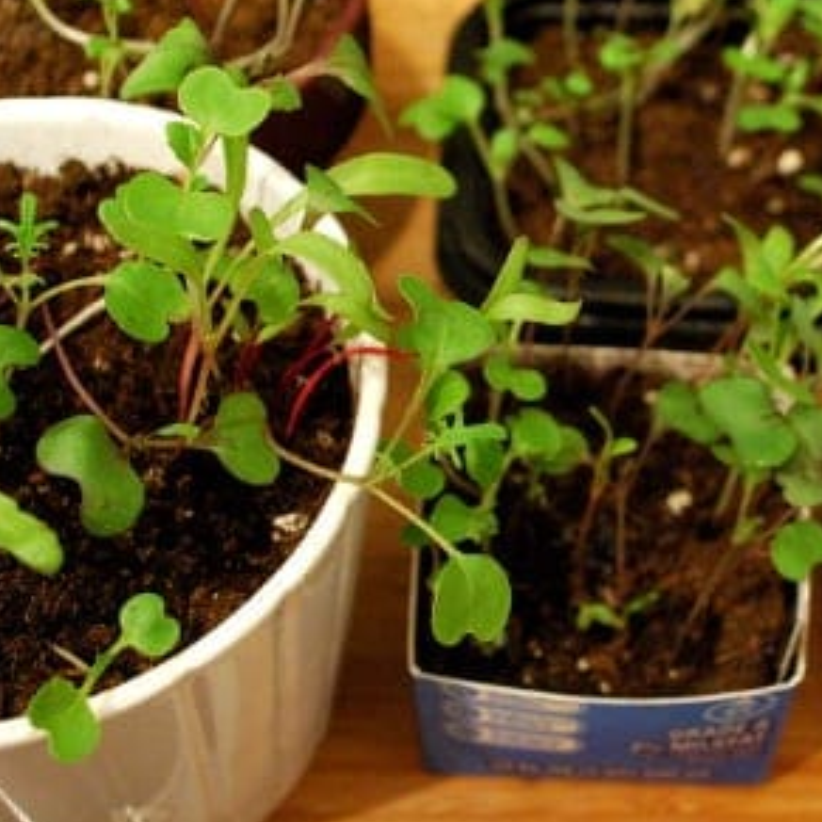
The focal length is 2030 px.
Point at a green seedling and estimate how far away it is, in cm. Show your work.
Pixel: (77, 696)
Edges: (46, 741), (162, 600)
Size in pixels = sqrt((162 - 46)**2 + (741 - 600)**2) = 183 px
True size ~ 3.0 cm
Distance from the camera = focal length * true size / size in pixels = 2030 * 3.0 / 183 = 33.3 cm
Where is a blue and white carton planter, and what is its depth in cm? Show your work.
Pixel: (605, 718)
Edges: (436, 769), (781, 583)
Size in pixels = sqrt((781 - 436)**2 + (769 - 583)**2) = 392 px
True size ~ 8.2 cm
Distance from the camera = focal length * true size / size in pixels = 2030 * 8.2 / 392 = 42.5 cm
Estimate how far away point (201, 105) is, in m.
0.34
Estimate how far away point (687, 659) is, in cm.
43.4
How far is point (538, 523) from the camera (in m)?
0.45
